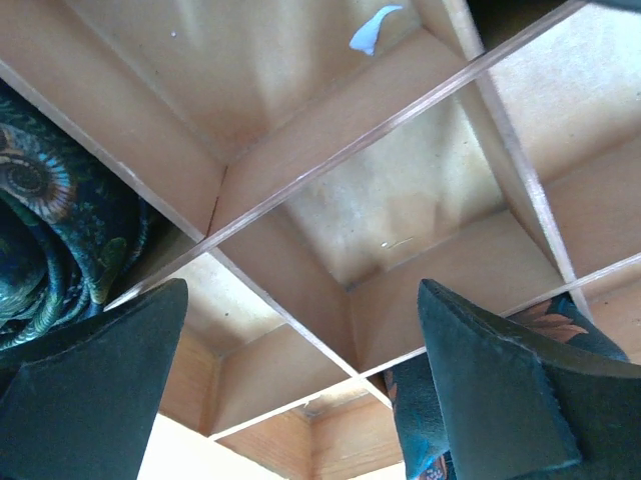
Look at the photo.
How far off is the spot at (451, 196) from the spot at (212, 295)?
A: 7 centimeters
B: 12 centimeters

B

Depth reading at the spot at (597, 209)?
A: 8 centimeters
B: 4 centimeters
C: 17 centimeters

C

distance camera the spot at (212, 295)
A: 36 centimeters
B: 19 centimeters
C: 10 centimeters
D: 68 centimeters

B

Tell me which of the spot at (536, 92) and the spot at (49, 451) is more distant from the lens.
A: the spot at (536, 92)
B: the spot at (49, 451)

A

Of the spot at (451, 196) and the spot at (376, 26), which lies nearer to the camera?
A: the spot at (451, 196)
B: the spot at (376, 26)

B

